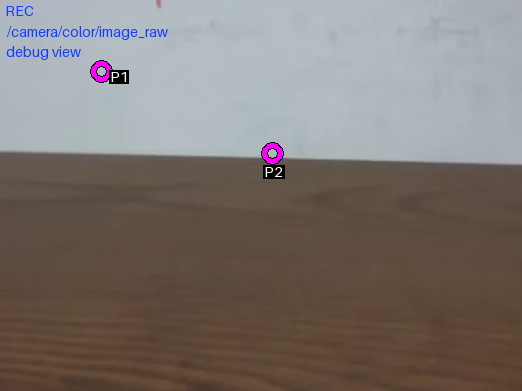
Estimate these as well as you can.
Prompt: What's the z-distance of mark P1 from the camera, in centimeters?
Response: approx. 61.1 cm

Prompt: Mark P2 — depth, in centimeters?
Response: approx. 62.6 cm

